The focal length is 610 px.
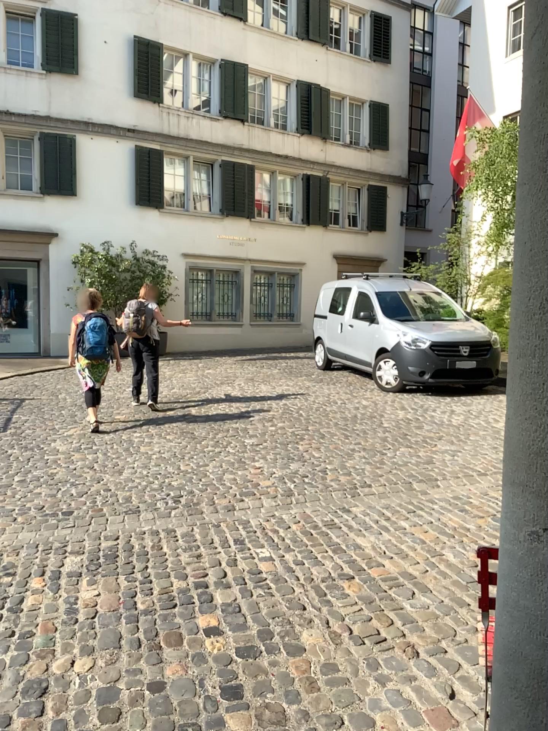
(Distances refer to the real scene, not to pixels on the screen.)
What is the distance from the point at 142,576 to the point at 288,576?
2.53ft

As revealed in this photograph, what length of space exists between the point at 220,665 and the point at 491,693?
149 cm

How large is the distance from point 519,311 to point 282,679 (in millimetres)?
1834

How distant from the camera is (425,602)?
289 cm

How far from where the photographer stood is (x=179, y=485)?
4.74 m

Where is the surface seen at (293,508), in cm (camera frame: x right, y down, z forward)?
(13, 101, 427)

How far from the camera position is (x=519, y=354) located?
3.72 ft

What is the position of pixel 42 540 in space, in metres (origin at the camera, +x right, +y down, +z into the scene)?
(-1.41, 1.07, 3.72)

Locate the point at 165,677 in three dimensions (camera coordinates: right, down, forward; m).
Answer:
(-0.42, 1.21, 2.37)

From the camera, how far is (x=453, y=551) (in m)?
3.49

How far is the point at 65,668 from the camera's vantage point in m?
2.44

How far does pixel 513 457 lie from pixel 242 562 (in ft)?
8.28

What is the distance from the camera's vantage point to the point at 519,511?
114cm

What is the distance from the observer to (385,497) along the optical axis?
446cm

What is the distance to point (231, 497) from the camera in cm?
451

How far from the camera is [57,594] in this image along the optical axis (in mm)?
3062
